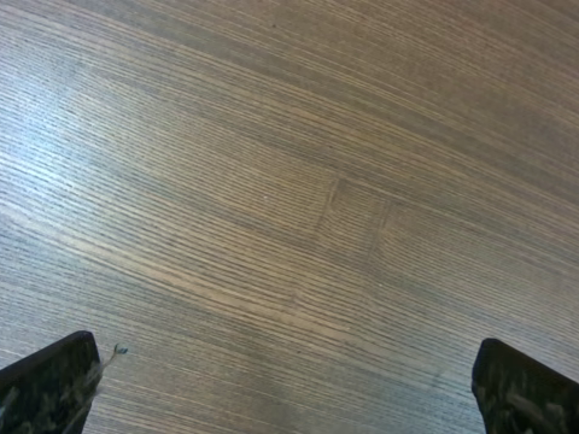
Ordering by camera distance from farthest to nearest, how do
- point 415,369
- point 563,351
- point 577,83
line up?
point 577,83
point 563,351
point 415,369

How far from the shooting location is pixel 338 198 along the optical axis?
0.793 feet

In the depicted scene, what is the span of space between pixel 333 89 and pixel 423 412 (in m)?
0.21

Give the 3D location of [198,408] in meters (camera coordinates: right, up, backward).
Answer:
(-0.050, -0.105, -0.213)

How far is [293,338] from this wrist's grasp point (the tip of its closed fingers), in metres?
0.14

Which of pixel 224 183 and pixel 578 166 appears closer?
pixel 224 183

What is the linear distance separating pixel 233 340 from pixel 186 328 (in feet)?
0.09

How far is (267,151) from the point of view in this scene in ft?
0.78

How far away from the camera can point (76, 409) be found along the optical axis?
0.09 m

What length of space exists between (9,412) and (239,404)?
6.62 inches

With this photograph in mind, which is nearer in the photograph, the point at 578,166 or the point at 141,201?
the point at 141,201

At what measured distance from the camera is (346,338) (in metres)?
0.23

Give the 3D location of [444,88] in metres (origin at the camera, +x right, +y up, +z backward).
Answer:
(0.105, 0.087, -0.265)

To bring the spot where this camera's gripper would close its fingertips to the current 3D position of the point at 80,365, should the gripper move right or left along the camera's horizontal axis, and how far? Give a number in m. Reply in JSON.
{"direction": "left", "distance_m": 0.046}

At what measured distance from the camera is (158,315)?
0.21 metres

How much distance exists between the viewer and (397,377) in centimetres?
23.5

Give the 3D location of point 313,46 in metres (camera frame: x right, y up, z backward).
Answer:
(0.015, 0.110, -0.251)

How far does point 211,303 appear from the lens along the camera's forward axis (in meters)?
0.22

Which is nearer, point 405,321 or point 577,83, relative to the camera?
point 405,321

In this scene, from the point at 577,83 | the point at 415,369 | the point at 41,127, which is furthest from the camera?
the point at 577,83

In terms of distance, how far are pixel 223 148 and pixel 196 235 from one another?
0.05 metres

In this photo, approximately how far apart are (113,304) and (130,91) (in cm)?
12.1

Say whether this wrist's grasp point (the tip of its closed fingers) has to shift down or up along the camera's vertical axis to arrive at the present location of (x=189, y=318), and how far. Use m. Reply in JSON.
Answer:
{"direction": "down", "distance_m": 0.023}

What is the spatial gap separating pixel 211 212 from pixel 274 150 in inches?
2.10

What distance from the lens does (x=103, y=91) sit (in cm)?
22.3

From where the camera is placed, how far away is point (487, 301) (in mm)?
252

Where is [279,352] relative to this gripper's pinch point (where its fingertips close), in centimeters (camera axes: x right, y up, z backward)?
(-0.5, -4.4, -12.9)
